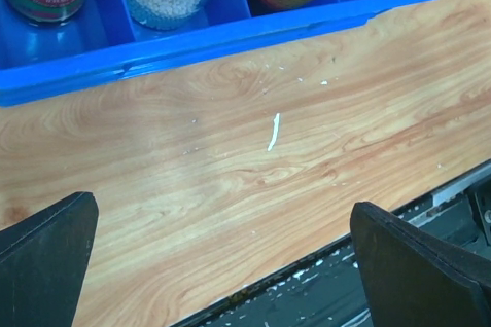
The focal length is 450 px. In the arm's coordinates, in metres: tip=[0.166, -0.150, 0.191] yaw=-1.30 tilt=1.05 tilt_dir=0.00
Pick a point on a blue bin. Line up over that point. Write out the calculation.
Blue bin: at (40, 72)
Spot straight below the gripper: (113, 201)
Error right in the picture ≈ -0.056 m
Error up in the picture ≈ 0.064 m
Picture right, in the arm's axes = (cos(yaw), sin(yaw)) = (cos(-1.30), sin(-1.30)) = (0.267, -0.964)
Picture up, in the arm's axes = (-sin(yaw), cos(yaw)) = (0.964, 0.267)
Move = error right × picture right + error up × picture up = -0.056 × (0.267, -0.964) + 0.064 × (0.964, 0.267) = (0.047, 0.071) m
Target = tip + move = (0.166, -0.150) + (0.047, 0.071) = (0.213, -0.079) m
Distance to move = √(0.047² + 0.071²) = 0.085 m
Lined up before the move (within 0.02 m)? 0.085 ≥ 0.02, so no
